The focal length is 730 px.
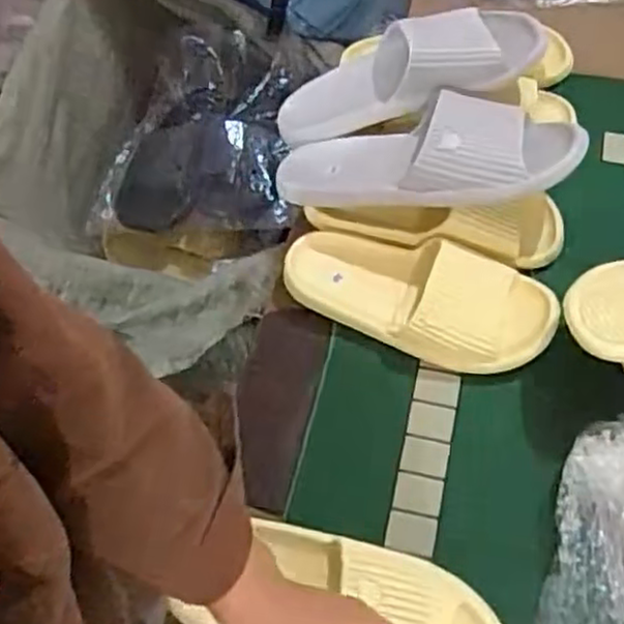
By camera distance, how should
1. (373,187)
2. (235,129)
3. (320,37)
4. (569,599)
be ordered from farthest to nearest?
(320,37) → (235,129) → (373,187) → (569,599)

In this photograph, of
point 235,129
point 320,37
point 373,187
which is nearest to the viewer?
point 373,187

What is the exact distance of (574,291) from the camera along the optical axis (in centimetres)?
61.2

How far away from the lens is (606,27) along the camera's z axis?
885 millimetres

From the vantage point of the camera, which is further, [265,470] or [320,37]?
[320,37]

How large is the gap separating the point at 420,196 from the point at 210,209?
39.7 centimetres

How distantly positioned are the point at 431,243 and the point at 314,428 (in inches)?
7.95

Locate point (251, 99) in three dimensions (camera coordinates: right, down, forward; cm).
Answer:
(-8.4, -29.9, 100.8)

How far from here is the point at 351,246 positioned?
2.330 feet

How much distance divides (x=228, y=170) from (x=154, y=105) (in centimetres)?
20.6

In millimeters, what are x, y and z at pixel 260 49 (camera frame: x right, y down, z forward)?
(-81, -408, 1103)

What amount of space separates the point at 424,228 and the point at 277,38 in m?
0.53

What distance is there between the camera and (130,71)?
3.472 feet

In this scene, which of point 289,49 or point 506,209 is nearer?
point 506,209

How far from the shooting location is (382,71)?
0.72 m

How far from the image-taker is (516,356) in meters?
0.65

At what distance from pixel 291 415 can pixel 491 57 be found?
1.271 ft

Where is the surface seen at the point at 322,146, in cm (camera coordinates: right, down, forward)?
(1.1, -16.8, 72.8)

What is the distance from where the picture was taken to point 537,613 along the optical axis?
23.14 inches

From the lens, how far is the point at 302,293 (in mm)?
696

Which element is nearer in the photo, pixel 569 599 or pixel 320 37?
pixel 569 599

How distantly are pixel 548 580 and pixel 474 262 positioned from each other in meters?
0.27

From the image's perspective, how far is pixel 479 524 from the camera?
62.5 cm
